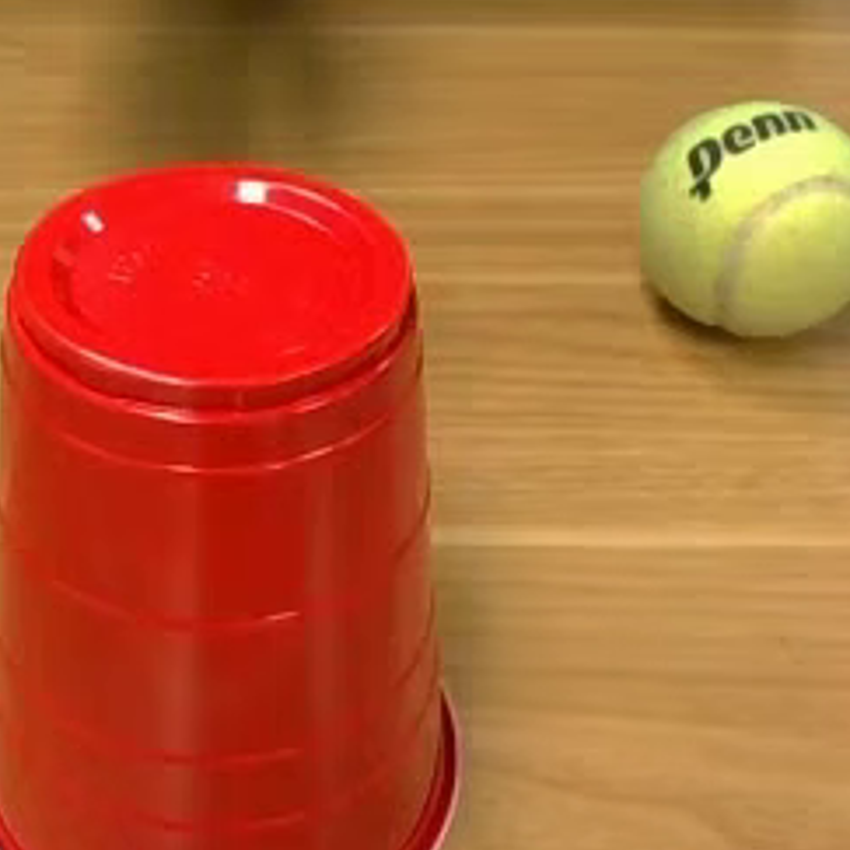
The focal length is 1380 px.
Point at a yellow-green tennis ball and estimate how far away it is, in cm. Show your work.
Pixel: (757, 208)
Edges: (760, 103), (760, 334)
Size in the image = 334 − 103 = 231 px
True size ≈ 6.2 cm
Depth = focal length × true size ÷ size in the image = 1380 × 6.2 ÷ 231 = 37.0 cm
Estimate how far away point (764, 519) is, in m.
0.33
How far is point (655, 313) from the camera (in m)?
0.40
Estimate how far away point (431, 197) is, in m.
0.45
